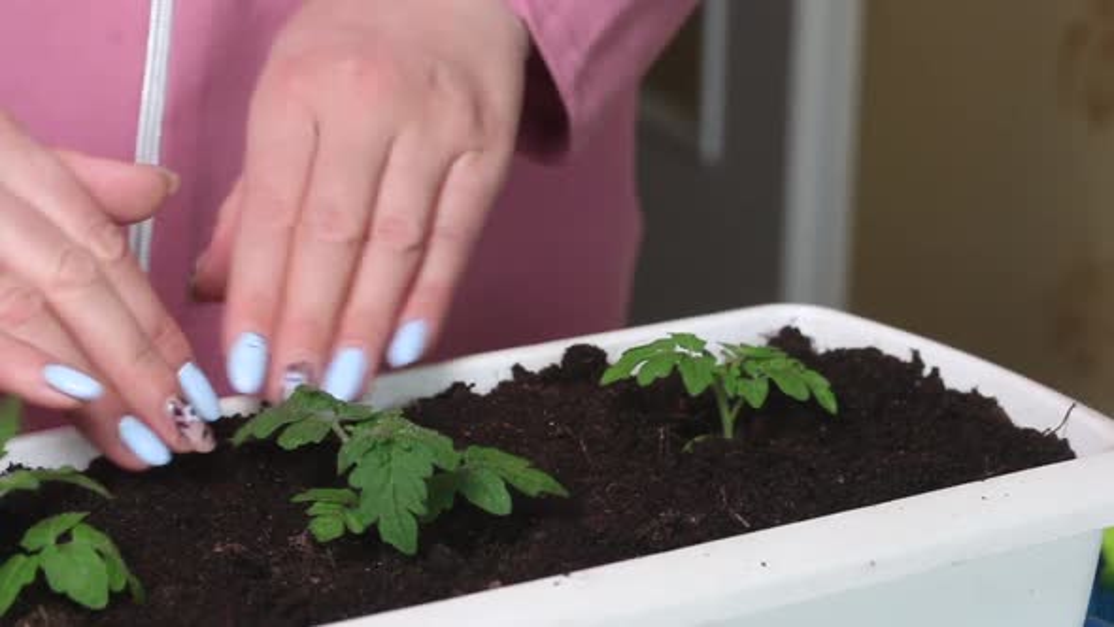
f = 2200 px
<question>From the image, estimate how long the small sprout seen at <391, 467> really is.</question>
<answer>9.7 cm</answer>
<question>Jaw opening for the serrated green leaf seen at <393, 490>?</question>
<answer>2.0 cm</answer>
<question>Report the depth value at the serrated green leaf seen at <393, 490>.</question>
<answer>62.2 cm</answer>
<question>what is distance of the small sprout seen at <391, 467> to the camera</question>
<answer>62.5 cm</answer>
